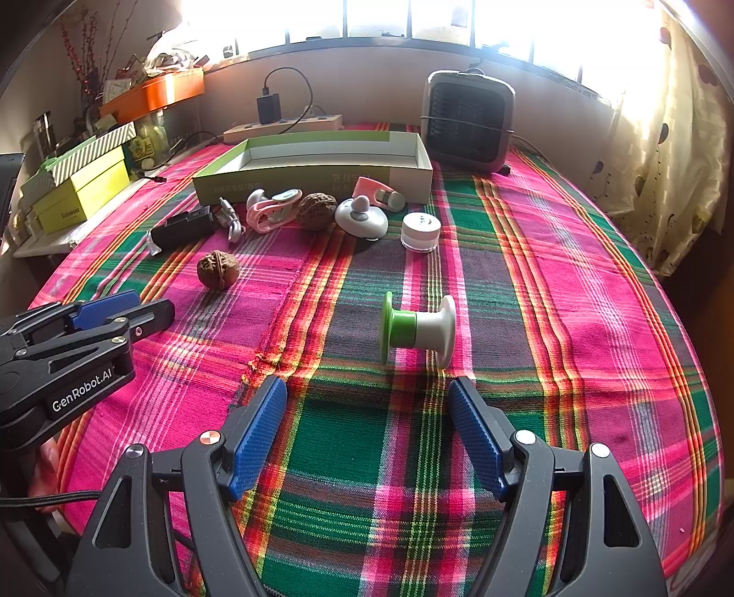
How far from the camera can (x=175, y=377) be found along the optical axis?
0.12 metres

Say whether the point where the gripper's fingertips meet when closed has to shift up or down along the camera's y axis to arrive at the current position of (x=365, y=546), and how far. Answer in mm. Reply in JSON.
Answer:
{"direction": "down", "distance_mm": 51}

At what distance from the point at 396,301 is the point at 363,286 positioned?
0.02 meters

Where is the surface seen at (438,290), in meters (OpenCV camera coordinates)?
(0.045, -0.011, 0.168)

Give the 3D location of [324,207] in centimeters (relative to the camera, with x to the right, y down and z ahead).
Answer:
(-3.0, -7.3, 19.5)

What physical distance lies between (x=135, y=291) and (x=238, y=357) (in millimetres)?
105

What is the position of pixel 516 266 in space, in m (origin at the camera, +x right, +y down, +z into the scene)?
(0.112, -0.031, 0.186)

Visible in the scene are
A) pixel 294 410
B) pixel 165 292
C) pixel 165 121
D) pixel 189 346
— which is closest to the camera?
pixel 294 410

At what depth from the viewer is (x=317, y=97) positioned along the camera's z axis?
1.672 feet

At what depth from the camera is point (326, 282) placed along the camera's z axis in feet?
0.57

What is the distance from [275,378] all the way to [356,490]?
0.06 m

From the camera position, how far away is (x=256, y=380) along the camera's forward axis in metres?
0.12

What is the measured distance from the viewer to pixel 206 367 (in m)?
0.13

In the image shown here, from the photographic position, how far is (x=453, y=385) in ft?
0.36

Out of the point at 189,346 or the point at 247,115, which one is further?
the point at 247,115

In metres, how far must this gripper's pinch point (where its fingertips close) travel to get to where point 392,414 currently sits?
0.02

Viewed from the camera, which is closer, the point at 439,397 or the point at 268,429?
the point at 268,429

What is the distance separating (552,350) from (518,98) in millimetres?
622

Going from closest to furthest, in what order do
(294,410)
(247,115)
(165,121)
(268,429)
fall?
(268,429)
(294,410)
(165,121)
(247,115)

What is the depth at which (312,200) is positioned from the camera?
19.5cm

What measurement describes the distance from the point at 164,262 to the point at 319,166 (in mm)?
159

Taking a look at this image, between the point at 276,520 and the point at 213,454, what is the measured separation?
0.05m

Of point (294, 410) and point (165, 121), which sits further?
point (165, 121)

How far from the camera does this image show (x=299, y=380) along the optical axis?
12.5 cm

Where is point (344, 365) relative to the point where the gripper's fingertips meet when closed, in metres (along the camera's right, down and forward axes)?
(-0.011, -0.009, 0.003)

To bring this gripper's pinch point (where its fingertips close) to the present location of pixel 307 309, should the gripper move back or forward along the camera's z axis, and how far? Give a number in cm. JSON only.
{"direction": "forward", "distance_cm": 2.8}

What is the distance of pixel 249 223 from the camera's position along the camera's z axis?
0.677ft
